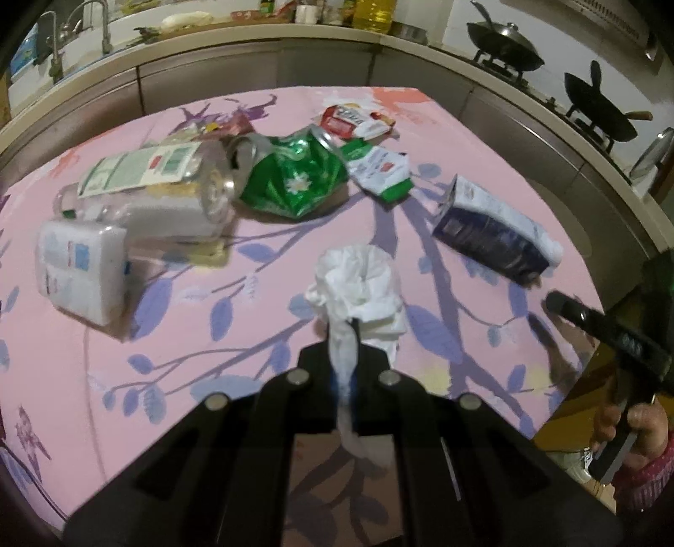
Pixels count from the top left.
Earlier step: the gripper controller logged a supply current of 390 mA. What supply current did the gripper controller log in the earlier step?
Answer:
390 mA
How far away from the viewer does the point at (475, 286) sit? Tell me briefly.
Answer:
The depth of the point at (475, 286) is 7.9 in.
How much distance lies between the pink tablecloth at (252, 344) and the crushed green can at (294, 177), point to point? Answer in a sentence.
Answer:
The distance of the pink tablecloth at (252, 344) from the crushed green can at (294, 177) is about 4.9 in.
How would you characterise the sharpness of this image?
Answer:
Somewhat soft and slightly blurred
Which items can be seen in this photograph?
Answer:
A clear plastic container, a white bottle, a crushed can, small wrappers, a carton, a white tissue, two pans on a stove and a black gripper are in view.
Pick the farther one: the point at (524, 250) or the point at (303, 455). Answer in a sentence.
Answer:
Between the point at (524, 250) and the point at (303, 455), the more distant from the lens is the point at (524, 250).
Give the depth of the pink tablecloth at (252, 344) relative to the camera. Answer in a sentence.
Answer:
The camera sees the pink tablecloth at (252, 344) at a depth of 5.8 in.
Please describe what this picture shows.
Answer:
A black gripper holds a crumpled white tissue above a table with a patterned cloth, on which various empty containers and wrappers lie, in a kitchen.
